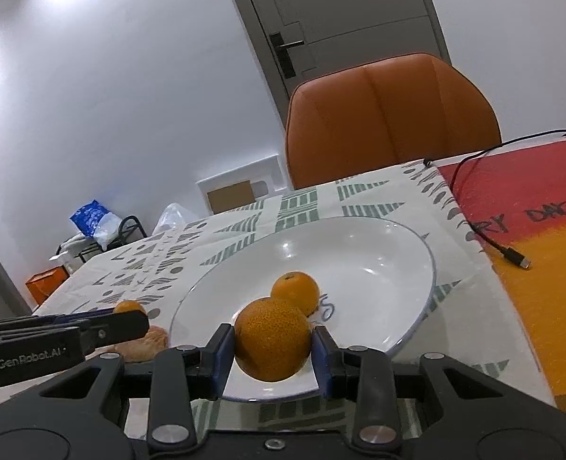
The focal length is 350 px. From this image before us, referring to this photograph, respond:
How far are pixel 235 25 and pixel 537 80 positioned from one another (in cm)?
132.3

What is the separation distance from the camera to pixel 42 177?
1957 mm

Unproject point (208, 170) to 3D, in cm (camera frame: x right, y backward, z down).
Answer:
(-39.2, -183.7, -31.8)

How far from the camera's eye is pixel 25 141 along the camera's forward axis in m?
1.851

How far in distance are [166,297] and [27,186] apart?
92.67 inches

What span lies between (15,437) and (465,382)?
100 mm

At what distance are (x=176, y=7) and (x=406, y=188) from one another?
1638 millimetres

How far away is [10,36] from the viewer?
1519 mm

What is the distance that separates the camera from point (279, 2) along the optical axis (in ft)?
4.666

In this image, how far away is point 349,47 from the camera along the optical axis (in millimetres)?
1484

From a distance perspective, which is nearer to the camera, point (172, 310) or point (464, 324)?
point (464, 324)

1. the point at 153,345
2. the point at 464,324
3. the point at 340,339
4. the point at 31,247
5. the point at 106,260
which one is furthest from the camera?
the point at 31,247

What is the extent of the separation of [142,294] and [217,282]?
0.469 feet

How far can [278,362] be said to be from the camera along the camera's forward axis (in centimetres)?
12.0

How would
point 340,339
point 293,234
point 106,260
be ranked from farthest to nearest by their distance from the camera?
point 106,260 > point 293,234 > point 340,339

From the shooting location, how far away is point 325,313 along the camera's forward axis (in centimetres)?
27.2

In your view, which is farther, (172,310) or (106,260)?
(106,260)

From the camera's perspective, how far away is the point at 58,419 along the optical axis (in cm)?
5.1

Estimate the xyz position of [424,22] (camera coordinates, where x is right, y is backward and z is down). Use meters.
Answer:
(0.672, -1.374, -0.991)

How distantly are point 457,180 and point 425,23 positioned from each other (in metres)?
1.400

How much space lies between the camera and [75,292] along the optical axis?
0.527m

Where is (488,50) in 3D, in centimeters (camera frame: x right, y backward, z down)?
(77.6, -104.4, -68.6)

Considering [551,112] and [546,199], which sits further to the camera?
[551,112]
